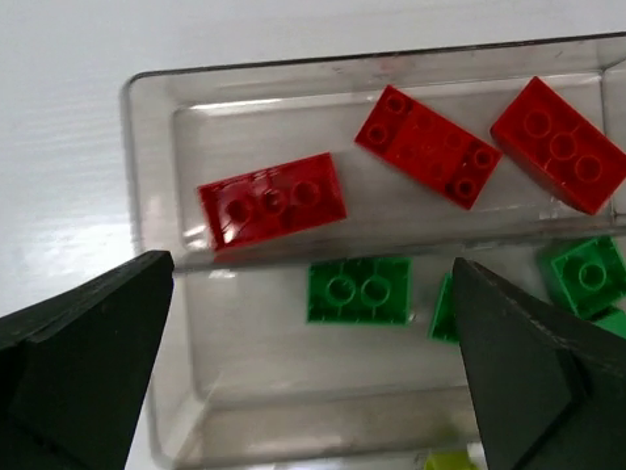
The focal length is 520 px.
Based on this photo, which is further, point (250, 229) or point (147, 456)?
point (147, 456)

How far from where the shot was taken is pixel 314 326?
265 millimetres

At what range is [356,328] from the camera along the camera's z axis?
0.265 metres

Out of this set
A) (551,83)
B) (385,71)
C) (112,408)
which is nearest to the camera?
(112,408)

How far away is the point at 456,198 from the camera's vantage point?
0.775 ft

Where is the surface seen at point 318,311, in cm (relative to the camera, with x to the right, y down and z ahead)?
(0.3, 3.5, 24.1)

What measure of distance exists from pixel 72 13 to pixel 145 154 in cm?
7.9

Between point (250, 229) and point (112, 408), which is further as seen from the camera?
point (250, 229)

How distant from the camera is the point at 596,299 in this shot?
0.781 feet

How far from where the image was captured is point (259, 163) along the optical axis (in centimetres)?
25.9

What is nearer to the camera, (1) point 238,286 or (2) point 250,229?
(2) point 250,229

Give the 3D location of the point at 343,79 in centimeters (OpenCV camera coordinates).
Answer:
(1.4, -7.2, 23.4)

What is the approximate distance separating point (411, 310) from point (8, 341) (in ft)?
0.678

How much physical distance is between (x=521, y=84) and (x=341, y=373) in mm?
173

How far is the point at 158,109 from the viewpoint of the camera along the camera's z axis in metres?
0.257

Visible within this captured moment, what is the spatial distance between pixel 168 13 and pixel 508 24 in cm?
17.2

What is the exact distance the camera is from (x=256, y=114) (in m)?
0.258

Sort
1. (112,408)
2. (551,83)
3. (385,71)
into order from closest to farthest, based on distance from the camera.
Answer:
(112,408) → (385,71) → (551,83)

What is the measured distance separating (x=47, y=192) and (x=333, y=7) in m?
0.172

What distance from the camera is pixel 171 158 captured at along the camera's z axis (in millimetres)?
259

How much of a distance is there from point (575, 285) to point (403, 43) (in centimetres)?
14.5

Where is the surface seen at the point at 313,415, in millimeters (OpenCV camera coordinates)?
(0, 92, 268)

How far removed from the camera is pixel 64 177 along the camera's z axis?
0.261 metres
